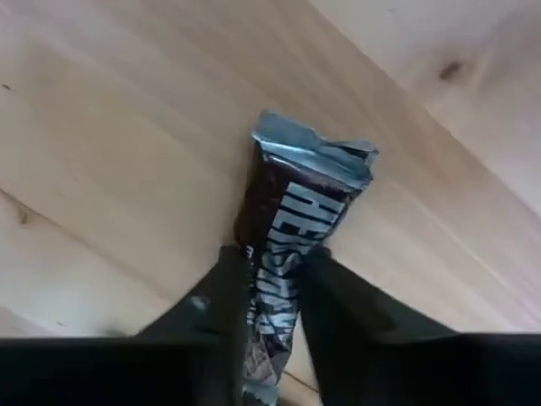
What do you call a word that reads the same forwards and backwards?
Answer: A word that reads the same both ways is called a palindrome.
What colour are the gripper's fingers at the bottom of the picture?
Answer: The gripper's fingers are black.
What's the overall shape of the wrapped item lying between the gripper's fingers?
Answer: It is a long, narrow rectangle.
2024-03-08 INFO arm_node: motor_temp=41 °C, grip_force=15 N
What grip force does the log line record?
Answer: The log line records a grip force of 15 N.
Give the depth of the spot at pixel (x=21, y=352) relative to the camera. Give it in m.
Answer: ~0.033 m
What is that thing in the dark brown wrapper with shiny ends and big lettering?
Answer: A Hershey's chocolate bar
